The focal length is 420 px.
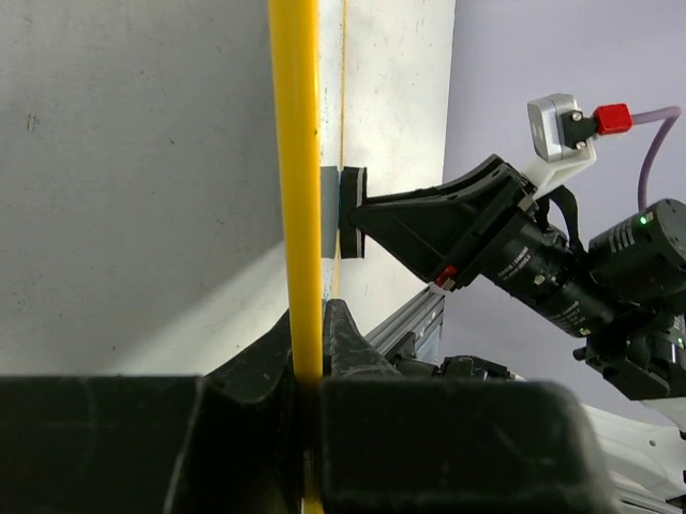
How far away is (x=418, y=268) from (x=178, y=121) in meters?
0.196

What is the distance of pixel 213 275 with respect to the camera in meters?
0.255

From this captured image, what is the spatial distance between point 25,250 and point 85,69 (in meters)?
0.077

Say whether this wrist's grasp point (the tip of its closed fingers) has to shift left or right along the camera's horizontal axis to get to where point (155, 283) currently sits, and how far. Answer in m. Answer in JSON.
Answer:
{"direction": "left", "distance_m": 0.088}

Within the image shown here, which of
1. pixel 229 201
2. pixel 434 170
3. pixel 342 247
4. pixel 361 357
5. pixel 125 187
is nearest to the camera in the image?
pixel 361 357

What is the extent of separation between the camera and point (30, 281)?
16.4 centimetres

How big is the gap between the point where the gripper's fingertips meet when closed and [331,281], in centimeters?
24.0

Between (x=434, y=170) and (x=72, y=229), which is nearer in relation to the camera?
(x=72, y=229)

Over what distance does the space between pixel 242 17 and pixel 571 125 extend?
21.6cm

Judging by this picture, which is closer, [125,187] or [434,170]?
[125,187]

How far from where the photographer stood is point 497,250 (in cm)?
29.5

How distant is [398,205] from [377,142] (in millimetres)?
155

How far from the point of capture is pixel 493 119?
0.716 meters

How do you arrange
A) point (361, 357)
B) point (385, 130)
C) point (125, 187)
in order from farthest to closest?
1. point (385, 130)
2. point (125, 187)
3. point (361, 357)

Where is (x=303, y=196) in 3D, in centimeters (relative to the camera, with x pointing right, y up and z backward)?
(-0.5, 1.0, -6.4)

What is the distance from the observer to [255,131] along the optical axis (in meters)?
0.271

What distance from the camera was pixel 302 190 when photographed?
0.206ft

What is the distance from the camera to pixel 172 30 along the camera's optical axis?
20.6 centimetres

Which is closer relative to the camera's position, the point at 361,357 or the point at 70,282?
the point at 361,357

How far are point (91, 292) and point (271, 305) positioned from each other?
143mm

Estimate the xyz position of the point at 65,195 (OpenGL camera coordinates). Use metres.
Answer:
(-0.111, 0.027, -0.171)

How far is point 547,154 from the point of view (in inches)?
10.93

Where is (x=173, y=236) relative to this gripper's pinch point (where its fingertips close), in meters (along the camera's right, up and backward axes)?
(-0.081, 0.030, -0.074)

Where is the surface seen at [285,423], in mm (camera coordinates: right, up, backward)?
(-9, -28, -72)

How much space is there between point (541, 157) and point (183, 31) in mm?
237

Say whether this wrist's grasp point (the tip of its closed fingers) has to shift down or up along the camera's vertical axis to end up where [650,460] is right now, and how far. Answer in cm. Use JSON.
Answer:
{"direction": "down", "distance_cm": 19.1}

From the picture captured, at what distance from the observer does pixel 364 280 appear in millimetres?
466
